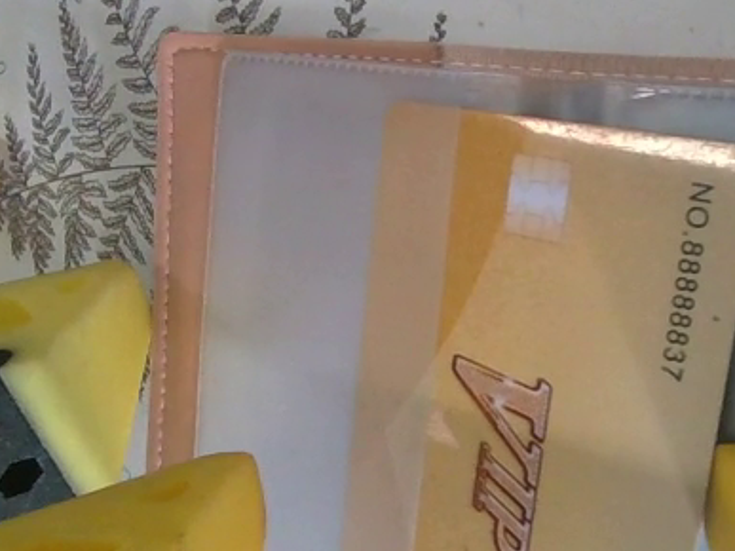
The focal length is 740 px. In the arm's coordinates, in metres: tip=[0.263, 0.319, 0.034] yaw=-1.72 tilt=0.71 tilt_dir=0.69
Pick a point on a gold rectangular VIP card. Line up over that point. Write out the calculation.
Gold rectangular VIP card: at (568, 377)
Where the gripper would land: (535, 458)
Gap right in the image ≈ 0.005 m
Gap up in the image ≈ 0.012 m
Image right, in the arm's axes = (cos(yaw), sin(yaw)) = (cos(-1.72), sin(-1.72)) = (-0.149, -0.989)
Image up, in the arm's axes = (-sin(yaw), cos(yaw)) = (0.989, -0.149)
Move = gap right × image right + gap up × image up = 0.005 × (-0.149, -0.989) + 0.012 × (0.989, -0.149) = (0.011, -0.007) m
New position = tip + move = (0.263, 0.319) + (0.011, -0.007) = (0.274, 0.312) m
Distance to move = √(0.011² + (-0.007)²) = 0.013 m
Already lined up (within 0.02 m)? 0.013 < 0.02, so yes
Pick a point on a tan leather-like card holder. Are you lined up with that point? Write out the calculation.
Tan leather-like card holder: at (263, 322)
Where the gripper would land: (535, 458)
Gap right in the image ≈ -0.056 m
Gap up in the image ≈ 0.015 m
Image right, in the arm's axes = (cos(yaw), sin(yaw)) = (cos(-1.72), sin(-1.72)) = (-0.149, -0.989)
Image up, in the arm's axes = (-sin(yaw), cos(yaw)) = (0.989, -0.149)
Move = gap right × image right + gap up × image up = -0.056 × (-0.149, -0.989) + 0.015 × (0.989, -0.149) = (0.023, 0.053) m
New position = tip + move = (0.263, 0.319) + (0.023, 0.053) = (0.286, 0.372) m
Distance to move = √(0.023² + 0.053²) = 0.058 m
Lined up (within 0.02 m)? 0.058 ≥ 0.02, so no
